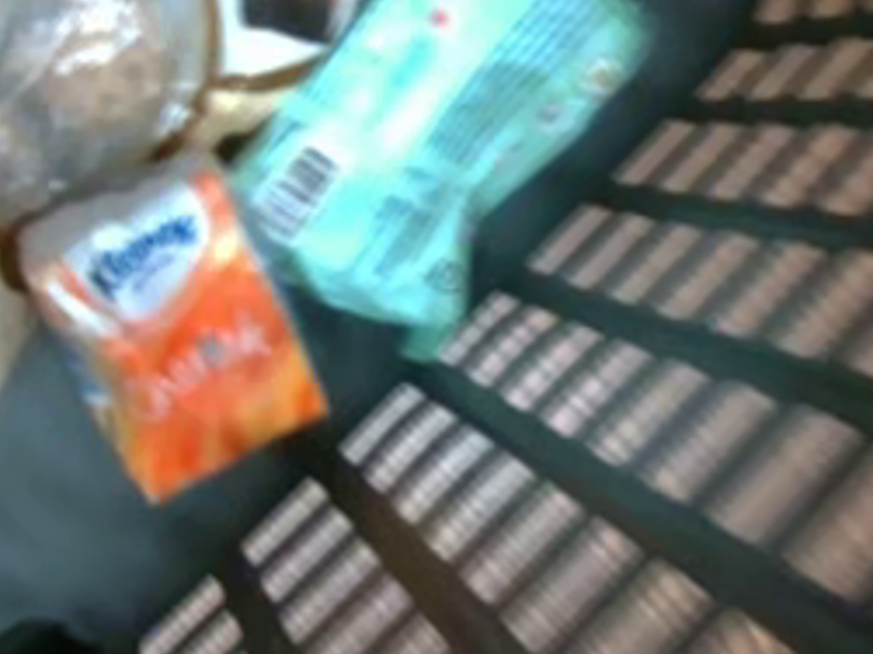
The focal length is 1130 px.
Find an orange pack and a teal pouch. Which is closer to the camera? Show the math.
Orange pack: at (140, 269), depth ≈ 26.2 cm
Teal pouch: at (488, 53), depth ≈ 30.4 cm
Compare the depths: 26.2 < 30.4
Closer to the camera: orange pack
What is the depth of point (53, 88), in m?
0.270
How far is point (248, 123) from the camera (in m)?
0.296
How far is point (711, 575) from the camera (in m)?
0.177
